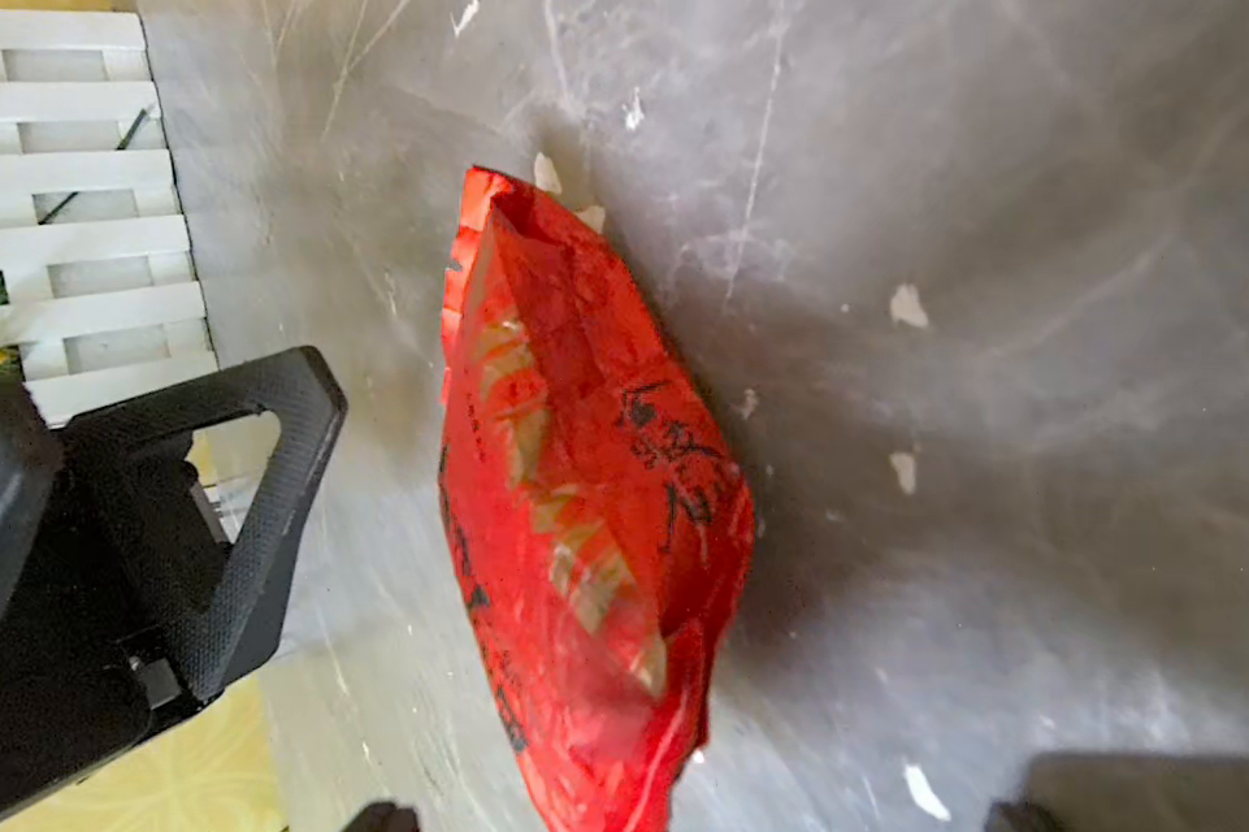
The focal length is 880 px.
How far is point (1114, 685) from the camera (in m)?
0.087
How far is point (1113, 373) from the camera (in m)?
0.082
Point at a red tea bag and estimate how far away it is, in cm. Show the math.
Position in the image: (595, 490)
Endpoints: (496, 174), (676, 779)
Size in the image = sqrt((676 - 496)**2 + (779 - 174)**2) = 631 px
Real size ~ 8.7 cm
Depth = focal length * real size / size in the image = 880 * 8.7 / 631 = 12.1 cm
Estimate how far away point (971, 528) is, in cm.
9.7
